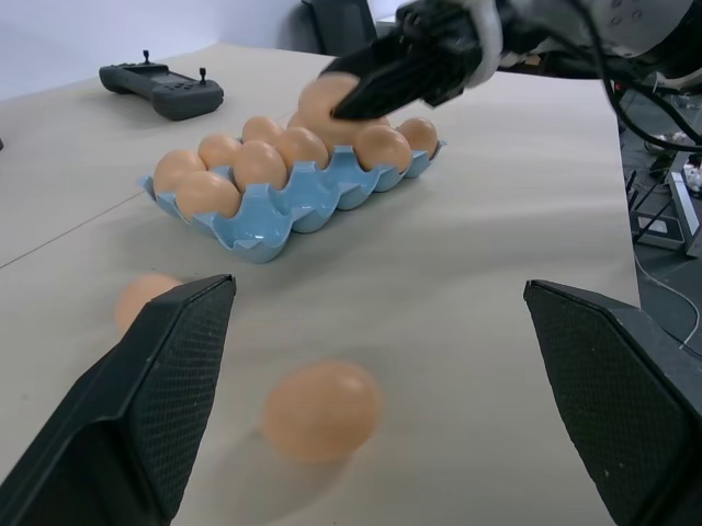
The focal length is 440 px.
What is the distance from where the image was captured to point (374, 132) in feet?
1.121

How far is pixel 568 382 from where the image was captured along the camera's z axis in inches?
3.27

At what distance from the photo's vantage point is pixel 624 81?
307mm

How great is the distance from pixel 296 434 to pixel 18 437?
12.4 centimetres

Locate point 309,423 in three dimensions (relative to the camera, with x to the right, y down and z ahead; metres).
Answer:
(-0.014, 0.058, 0.158)

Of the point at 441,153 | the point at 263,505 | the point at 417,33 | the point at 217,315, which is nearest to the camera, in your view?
the point at 217,315

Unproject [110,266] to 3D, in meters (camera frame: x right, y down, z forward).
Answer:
(-0.158, 0.001, 0.284)

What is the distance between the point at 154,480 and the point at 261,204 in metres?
0.243

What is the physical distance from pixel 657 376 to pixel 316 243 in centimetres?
25.8

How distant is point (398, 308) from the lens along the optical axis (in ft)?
0.822

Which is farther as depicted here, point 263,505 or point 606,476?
point 263,505

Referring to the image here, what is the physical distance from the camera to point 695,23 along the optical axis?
0.872 feet

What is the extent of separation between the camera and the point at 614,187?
386mm

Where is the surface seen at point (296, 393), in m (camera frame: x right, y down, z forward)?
(-0.020, 0.049, 0.164)

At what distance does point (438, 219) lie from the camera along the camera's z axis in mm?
338

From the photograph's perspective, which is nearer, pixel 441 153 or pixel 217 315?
pixel 217 315

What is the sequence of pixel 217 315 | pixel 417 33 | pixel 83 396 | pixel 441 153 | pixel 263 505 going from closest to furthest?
pixel 83 396
pixel 217 315
pixel 263 505
pixel 417 33
pixel 441 153

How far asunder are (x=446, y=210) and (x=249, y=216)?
158 millimetres

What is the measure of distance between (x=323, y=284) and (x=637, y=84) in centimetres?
26.9

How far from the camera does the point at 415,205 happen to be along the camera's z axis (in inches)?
14.06

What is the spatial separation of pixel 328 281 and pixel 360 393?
0.117m

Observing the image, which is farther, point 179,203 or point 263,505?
point 179,203

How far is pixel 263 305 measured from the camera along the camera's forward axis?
0.253 metres
